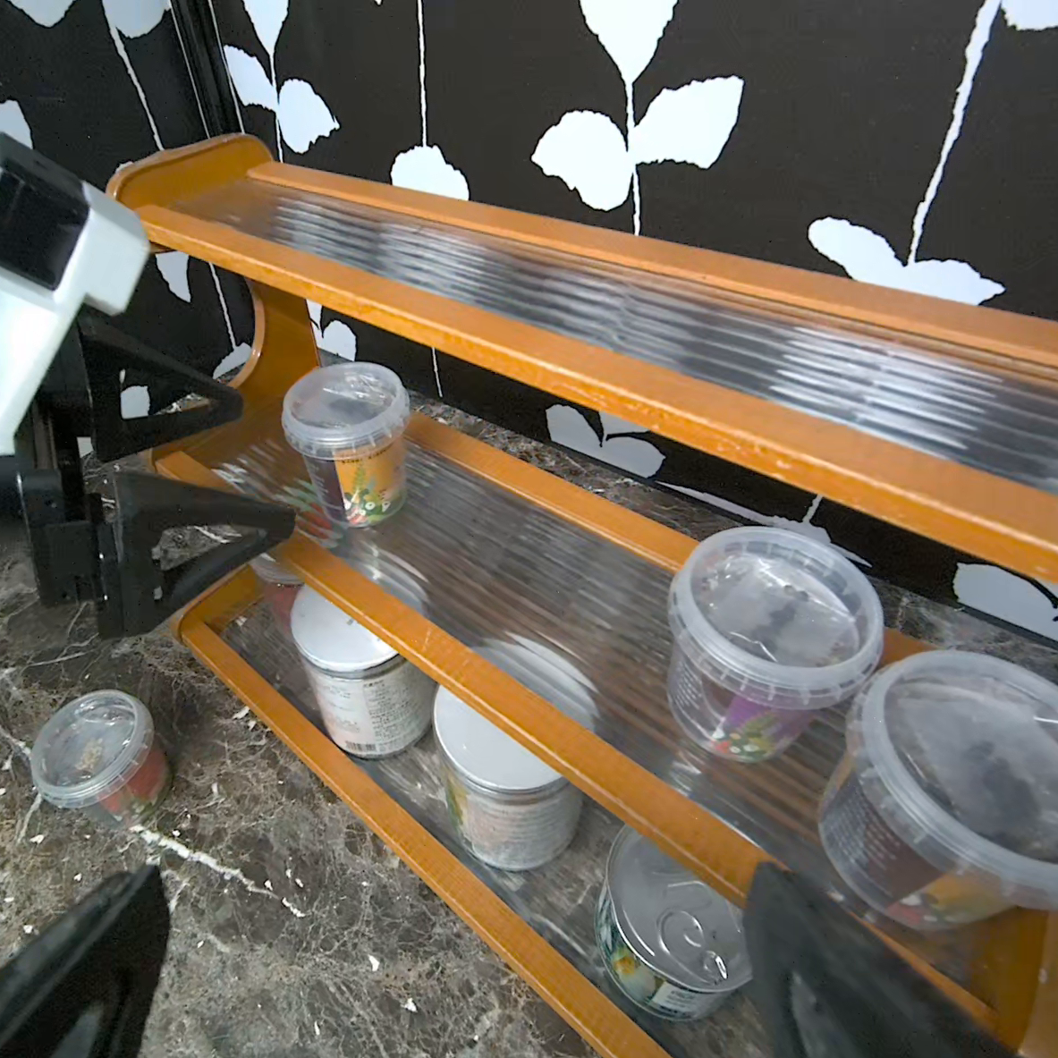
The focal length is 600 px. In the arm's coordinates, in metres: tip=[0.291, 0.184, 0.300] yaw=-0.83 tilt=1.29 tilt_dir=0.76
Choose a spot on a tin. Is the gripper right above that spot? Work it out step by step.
Tin: at (676, 936)
Spot straight below the gripper: below the picture
Error right in the picture ~ 0.090 m
Error up in the picture ~ 0.054 m
Picture right, in the arm's axes = (cos(yaw), sin(yaw)) = (cos(-0.83), sin(-0.83)) = (0.675, -0.738)
Picture up, in the arm's axes = (-sin(yaw), cos(yaw)) = (0.738, 0.675)
Move = error right * picture right + error up * picture up = 0.090 * (0.675, -0.738) + 0.054 * (0.738, 0.675) = (0.101, -0.030) m
Goal = tip + move = (0.291, 0.184) + (0.101, -0.030) = (0.392, 0.154) m
Length of the move = sqrt(0.101**2 + (-0.030)**2) = 0.105 m
Lined up (within 0.02 m)? 0.105 >= 0.02, so no
